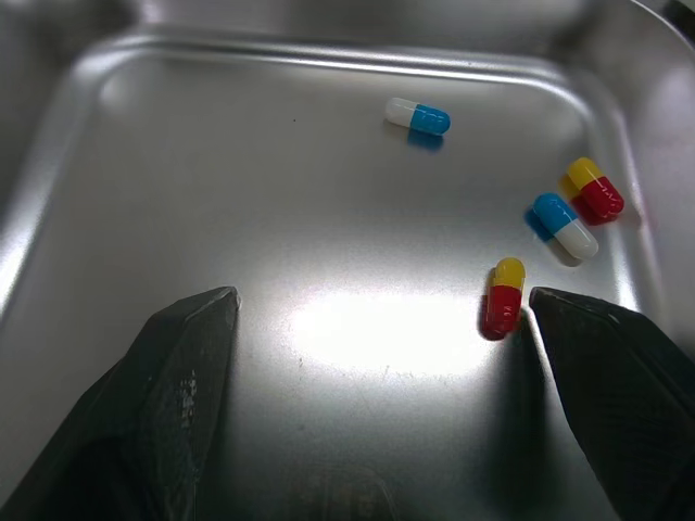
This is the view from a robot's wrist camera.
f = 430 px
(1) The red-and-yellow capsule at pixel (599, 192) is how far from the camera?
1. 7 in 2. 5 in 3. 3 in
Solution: 2
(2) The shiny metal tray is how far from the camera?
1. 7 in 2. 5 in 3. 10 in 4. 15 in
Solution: 2
